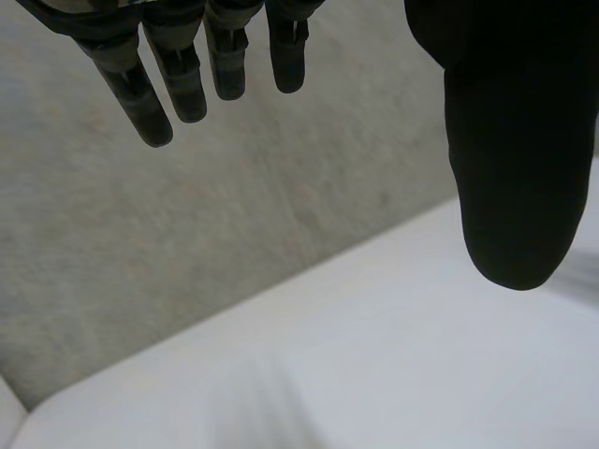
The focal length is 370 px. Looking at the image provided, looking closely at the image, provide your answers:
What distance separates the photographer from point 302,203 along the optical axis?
749mm

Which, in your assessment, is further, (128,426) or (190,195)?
(190,195)

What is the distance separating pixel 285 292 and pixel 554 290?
441mm

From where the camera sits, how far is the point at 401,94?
2.557 feet

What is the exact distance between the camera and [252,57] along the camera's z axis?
2.193ft

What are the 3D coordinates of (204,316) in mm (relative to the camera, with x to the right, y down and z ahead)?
(-189, 176, 723)

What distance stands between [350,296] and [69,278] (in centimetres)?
49.0

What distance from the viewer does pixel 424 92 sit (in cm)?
79.6

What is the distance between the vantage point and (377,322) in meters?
0.569

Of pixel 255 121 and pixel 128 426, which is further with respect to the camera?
pixel 255 121

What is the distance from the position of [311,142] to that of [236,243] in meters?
0.249

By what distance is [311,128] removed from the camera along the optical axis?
727 millimetres

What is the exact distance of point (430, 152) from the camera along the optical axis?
827 mm

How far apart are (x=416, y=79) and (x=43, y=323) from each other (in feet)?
2.830

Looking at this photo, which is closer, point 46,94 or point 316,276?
point 46,94

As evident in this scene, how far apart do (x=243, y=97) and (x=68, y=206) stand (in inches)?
14.02

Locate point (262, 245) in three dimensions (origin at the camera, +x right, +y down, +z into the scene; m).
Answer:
(-0.076, 0.036, 0.737)

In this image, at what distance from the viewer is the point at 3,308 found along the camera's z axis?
609mm

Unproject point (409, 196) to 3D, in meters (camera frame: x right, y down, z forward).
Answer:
(0.246, -0.069, 0.829)

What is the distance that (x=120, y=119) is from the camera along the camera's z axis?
615mm

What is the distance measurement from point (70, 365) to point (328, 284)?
0.491m
